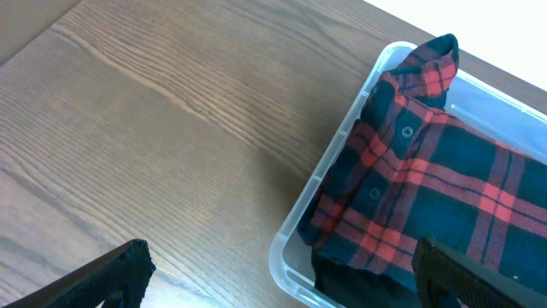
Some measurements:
Question: Estimate the distance from the fingertips to the plaid at pixel <424, 179>. Measure in millimetres. Number only.
Answer: 214

Question: Estimate the distance from the fingertips to the container at pixel <497, 115>. Measure in millimetres. Number only.
Answer: 323

